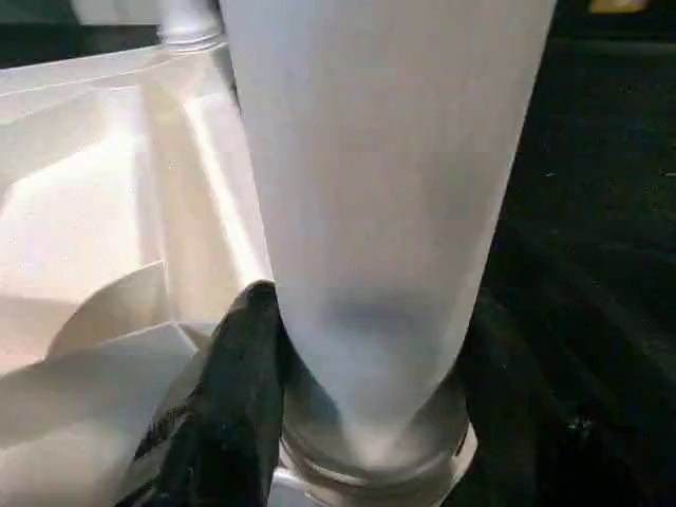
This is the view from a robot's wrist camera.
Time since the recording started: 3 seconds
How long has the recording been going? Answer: 3 seconds
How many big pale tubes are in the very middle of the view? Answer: One
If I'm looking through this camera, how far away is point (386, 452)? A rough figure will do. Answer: 82 mm.
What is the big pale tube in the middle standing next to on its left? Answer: It is next to a white molded panel with raised ribs.
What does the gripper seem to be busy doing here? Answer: It seems to be fitting a pale tube to a white molded piece, or taking it off.
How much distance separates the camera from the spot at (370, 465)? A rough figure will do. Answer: 83 mm.
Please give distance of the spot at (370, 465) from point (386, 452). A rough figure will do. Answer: 4 mm.
